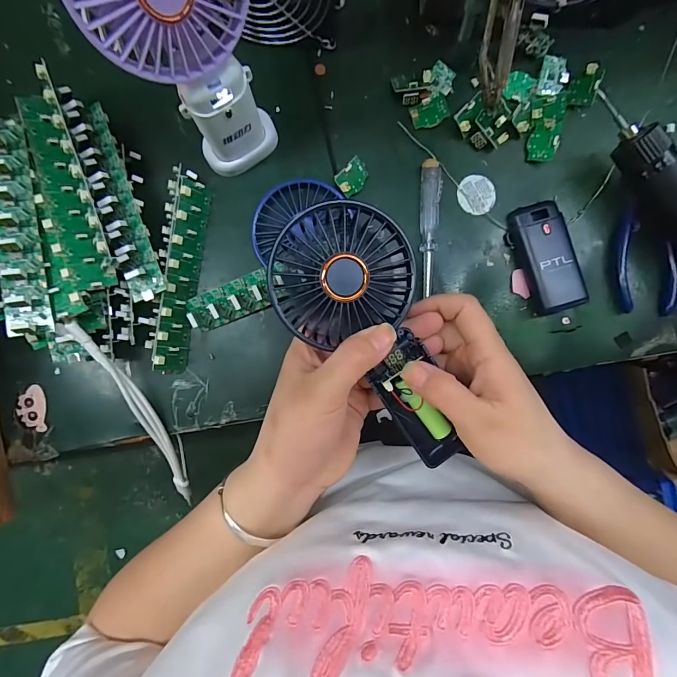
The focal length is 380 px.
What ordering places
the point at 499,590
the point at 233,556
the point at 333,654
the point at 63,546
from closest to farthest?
the point at 333,654 → the point at 499,590 → the point at 233,556 → the point at 63,546

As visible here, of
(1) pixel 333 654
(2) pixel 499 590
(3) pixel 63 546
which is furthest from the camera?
(3) pixel 63 546

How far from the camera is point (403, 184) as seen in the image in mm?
329

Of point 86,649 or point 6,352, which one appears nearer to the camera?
point 86,649

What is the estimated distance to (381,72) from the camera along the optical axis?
1.075 ft

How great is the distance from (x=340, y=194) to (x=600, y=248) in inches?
9.12

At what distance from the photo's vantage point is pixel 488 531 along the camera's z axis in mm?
230

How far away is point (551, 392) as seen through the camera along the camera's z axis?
2.933ft

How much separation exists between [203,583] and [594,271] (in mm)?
388

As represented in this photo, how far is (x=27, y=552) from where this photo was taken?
3.433ft

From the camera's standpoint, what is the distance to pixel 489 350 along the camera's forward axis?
0.237 meters

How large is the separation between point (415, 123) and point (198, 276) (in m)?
0.228

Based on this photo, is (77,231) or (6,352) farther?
(6,352)

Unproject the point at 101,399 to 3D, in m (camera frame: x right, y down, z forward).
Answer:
(-0.204, 0.052, 0.326)

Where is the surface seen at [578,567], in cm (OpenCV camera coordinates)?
(12.9, 12.3, 20.5)

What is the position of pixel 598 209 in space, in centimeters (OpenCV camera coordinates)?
(22.5, -11.1, 32.8)

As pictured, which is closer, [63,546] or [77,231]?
[77,231]

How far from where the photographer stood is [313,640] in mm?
174

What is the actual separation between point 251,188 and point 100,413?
23.5 centimetres

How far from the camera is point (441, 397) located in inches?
9.02

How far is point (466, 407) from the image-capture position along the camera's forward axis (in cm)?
22.8

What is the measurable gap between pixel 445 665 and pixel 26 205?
0.387 meters

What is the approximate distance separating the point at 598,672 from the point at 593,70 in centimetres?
40.6
